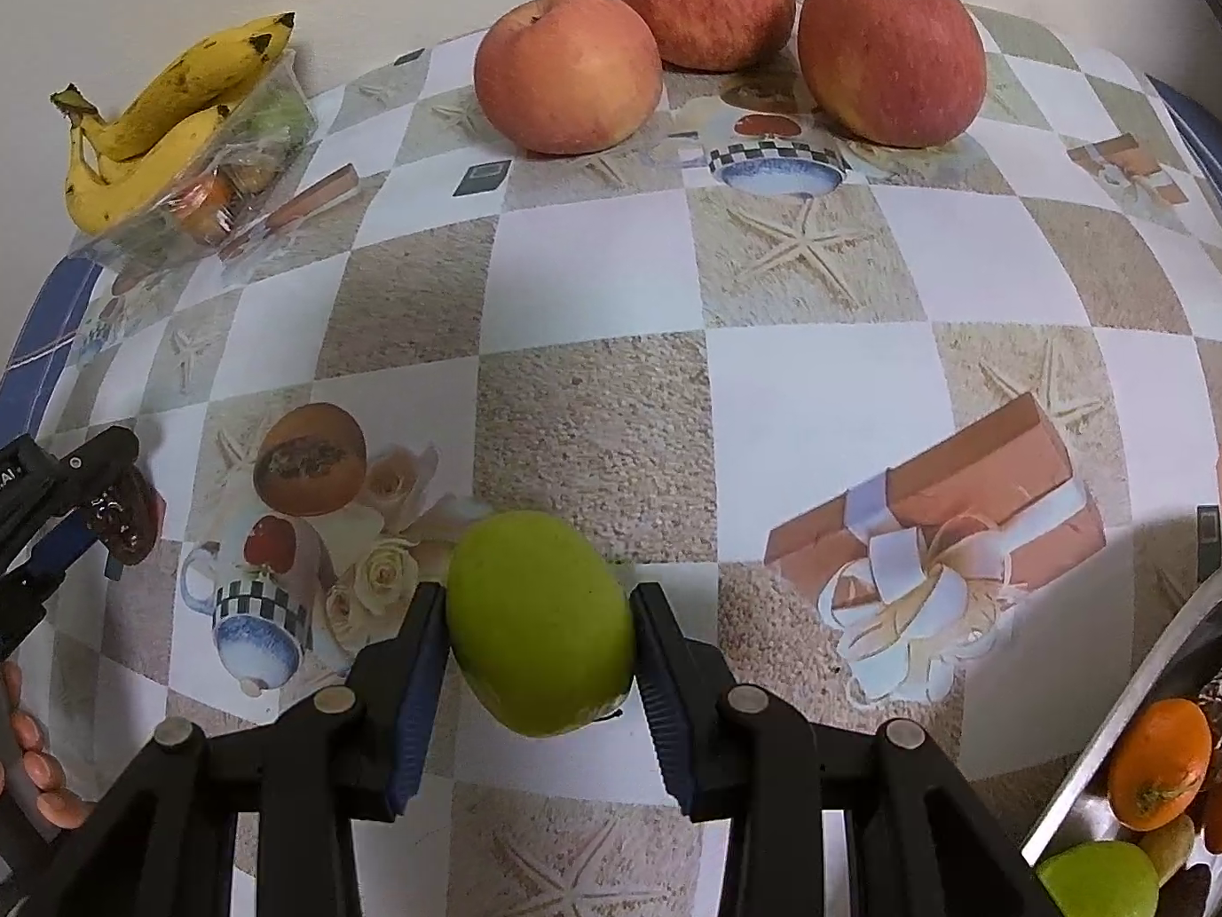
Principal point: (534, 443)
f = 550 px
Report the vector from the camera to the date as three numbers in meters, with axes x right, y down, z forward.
(-0.173, 0.025, 0.184)
